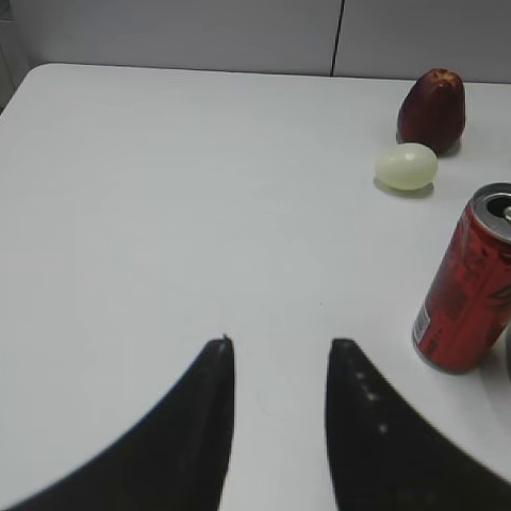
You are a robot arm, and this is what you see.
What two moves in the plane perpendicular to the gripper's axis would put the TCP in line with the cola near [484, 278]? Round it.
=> 12 cm right, 5 cm down.
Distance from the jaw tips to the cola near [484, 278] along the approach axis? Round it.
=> 17 cm.
